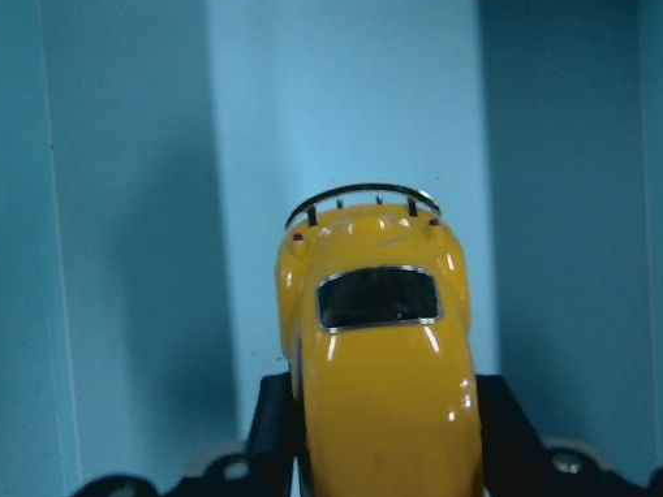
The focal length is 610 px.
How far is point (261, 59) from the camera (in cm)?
22.0
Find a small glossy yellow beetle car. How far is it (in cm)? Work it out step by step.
Location: (370, 269)
Edges: (286, 355), (466, 340)
Size in the image = sqrt((466 - 286)^2 + (355 - 340)^2) = 181 px
Actual size ≈ 4.4 cm
Depth = focal length * actual size / size in the image = 610 * 4.4 / 181 = 14.8 cm
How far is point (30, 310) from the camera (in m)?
0.198
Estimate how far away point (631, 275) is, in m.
0.225
